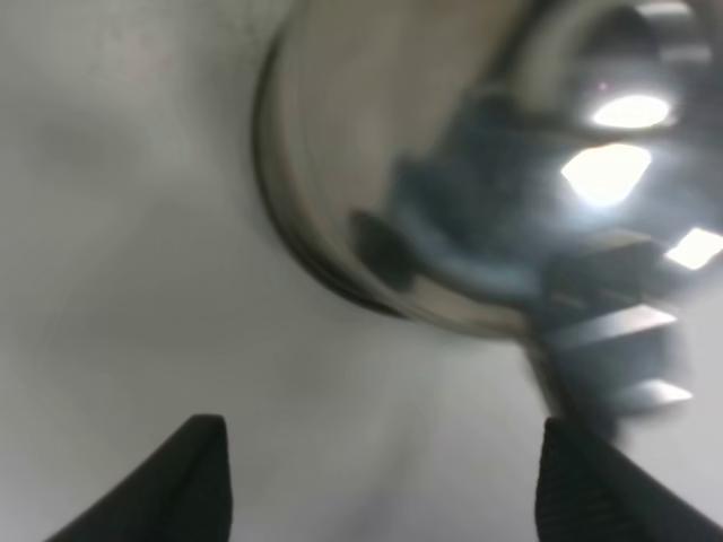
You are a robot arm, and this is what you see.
<question>From the camera, how far is the spot at <250, 192>?</question>
<answer>Roughly 185mm.</answer>
<question>From the camera, how far is the spot at <141, 169>?</question>
<answer>Roughly 183mm.</answer>
<question>From the camera, how far is the spot at <511, 503>?</question>
<answer>Roughly 205mm.</answer>
